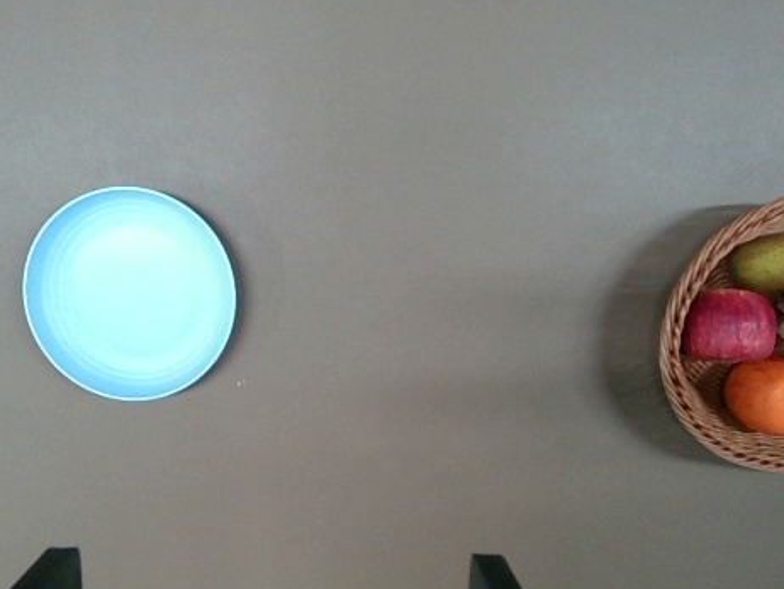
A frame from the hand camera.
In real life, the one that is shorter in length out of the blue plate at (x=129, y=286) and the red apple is the red apple.
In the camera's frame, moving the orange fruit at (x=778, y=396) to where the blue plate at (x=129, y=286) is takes 57.3 centimetres left, 10.0 centimetres up and 7.2 centimetres forward.
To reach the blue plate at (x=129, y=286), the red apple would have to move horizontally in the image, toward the left.
